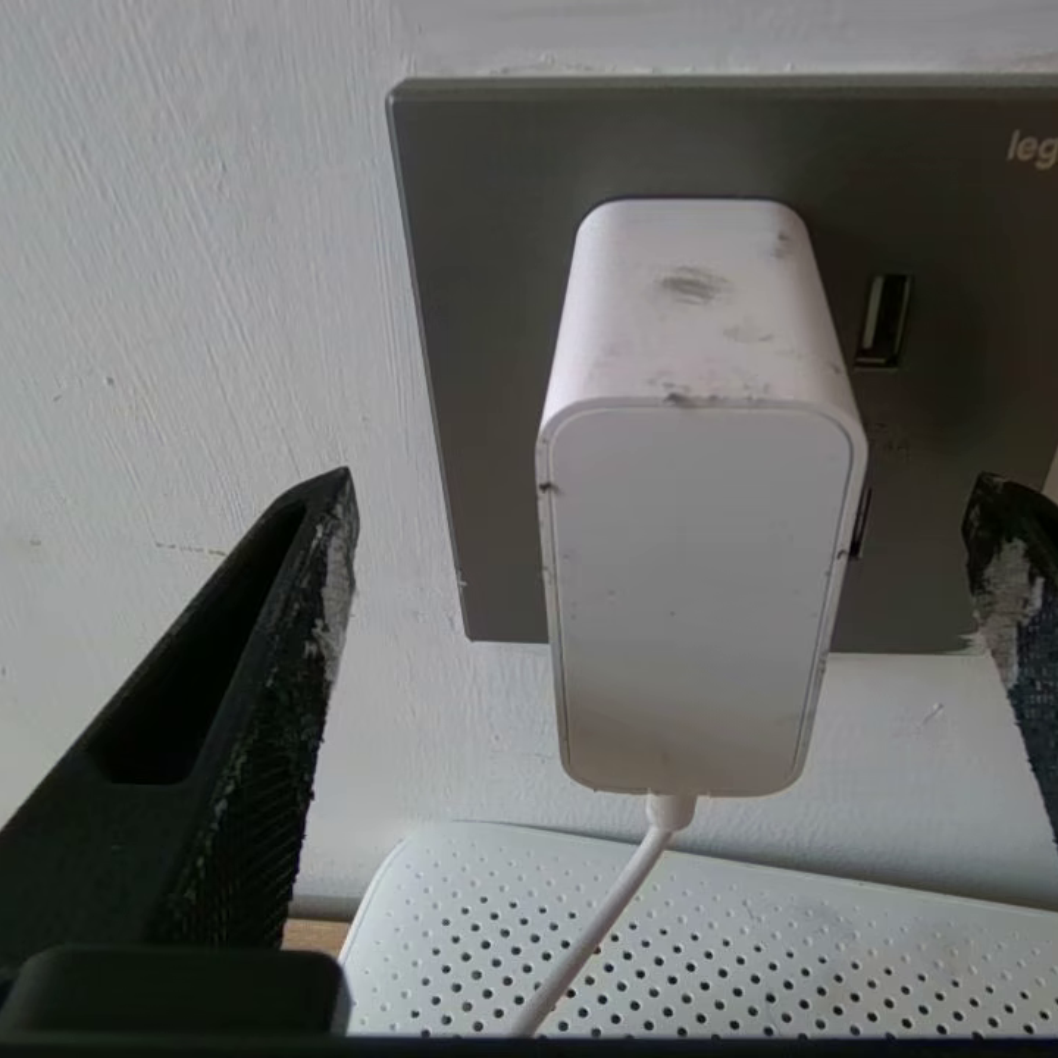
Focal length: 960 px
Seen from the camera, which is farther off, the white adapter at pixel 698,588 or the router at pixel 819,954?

the router

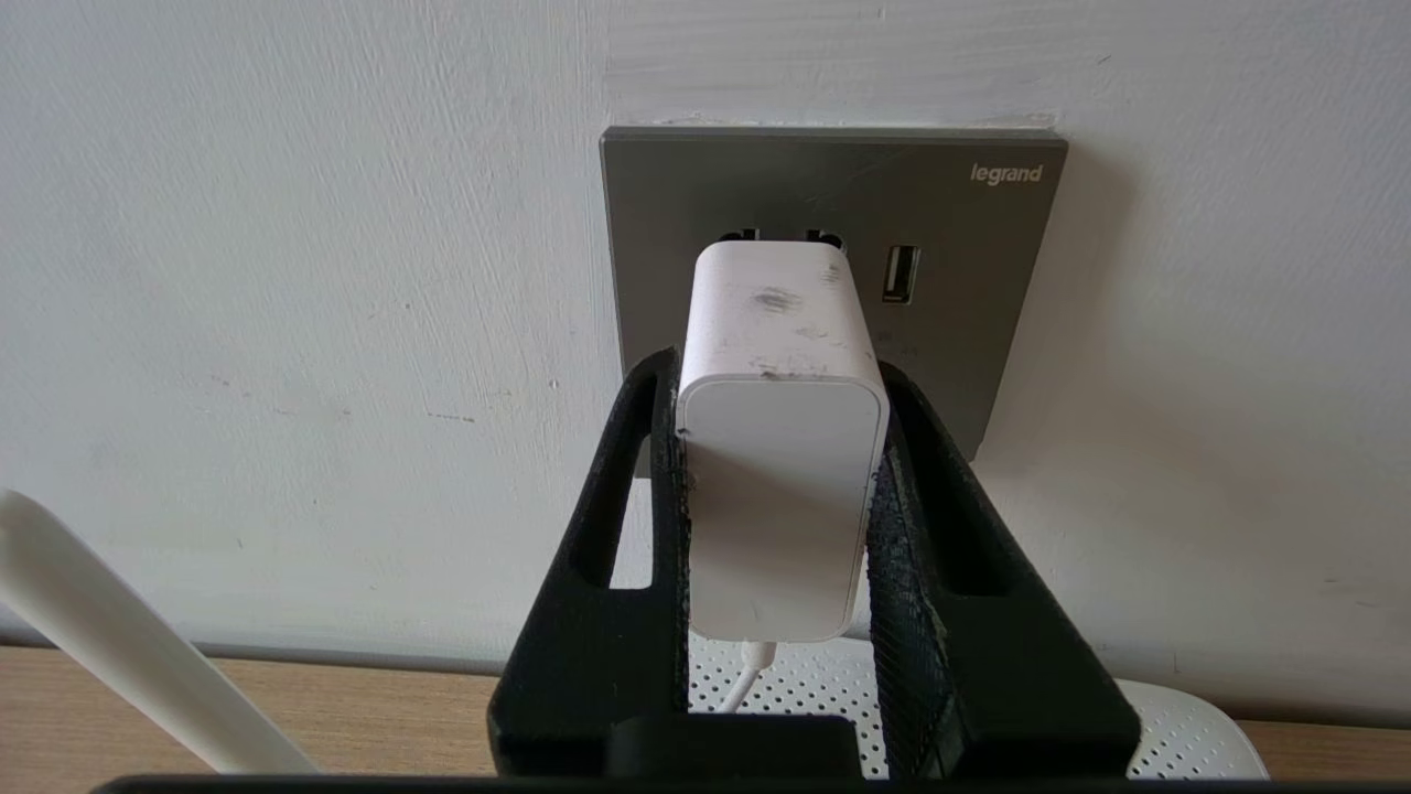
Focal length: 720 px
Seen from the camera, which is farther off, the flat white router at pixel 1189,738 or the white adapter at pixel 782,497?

the flat white router

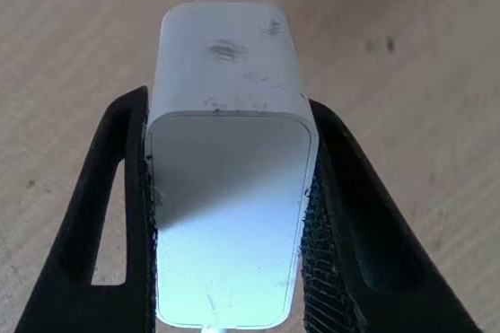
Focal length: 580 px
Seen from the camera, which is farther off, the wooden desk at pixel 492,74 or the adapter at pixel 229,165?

the wooden desk

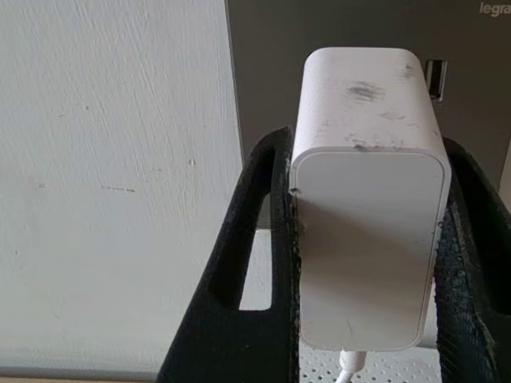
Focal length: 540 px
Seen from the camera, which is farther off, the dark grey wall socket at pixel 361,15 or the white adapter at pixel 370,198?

the dark grey wall socket

